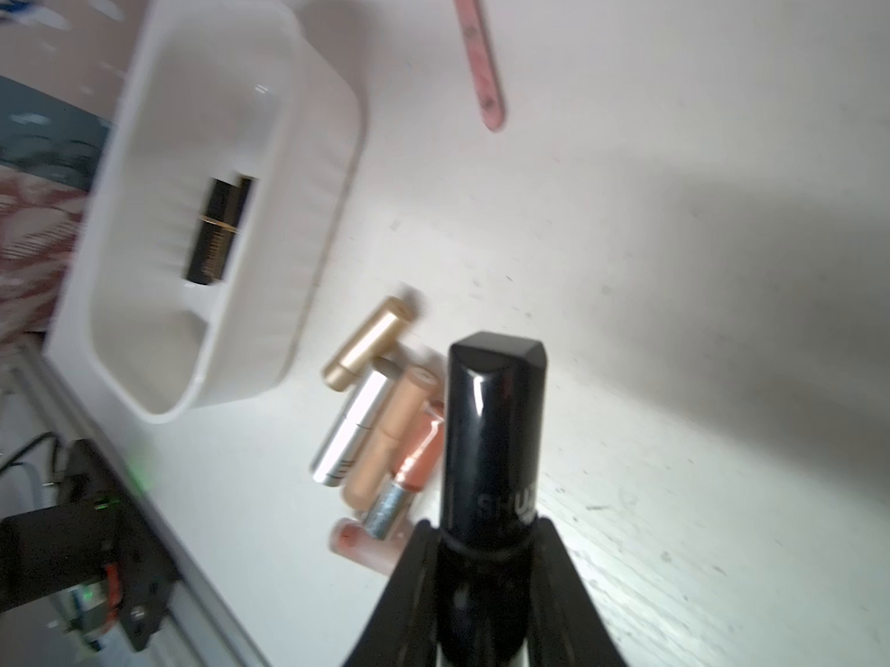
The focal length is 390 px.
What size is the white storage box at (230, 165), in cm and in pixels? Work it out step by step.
Physical span ≈ 23.4 cm
Edge pixels: (151, 422), (281, 5)
Apparent span = √((281 - 151)² + (422 - 5)²) = 437 px
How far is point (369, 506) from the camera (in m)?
0.219
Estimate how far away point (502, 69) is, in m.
0.227
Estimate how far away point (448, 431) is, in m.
0.079
